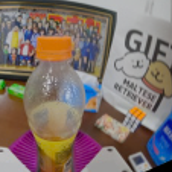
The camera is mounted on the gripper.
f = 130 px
- depth order the point at (8, 44) vs the point at (140, 22) - farther: point at (8, 44)
- depth order the point at (0, 44) vs the point at (151, 18) - farther: point at (0, 44)
- depth order the point at (92, 120) vs the point at (14, 81) - farther: point at (14, 81)
- sensor-to-point at (35, 32) distance (mm): 470
- distance the point at (0, 44) to the point at (8, 44) (mm): 35
- real distance the point at (151, 18) to the point at (140, 22) (mm): 42
- est. distance the point at (14, 81) to the point at (35, 32) (mm): 225
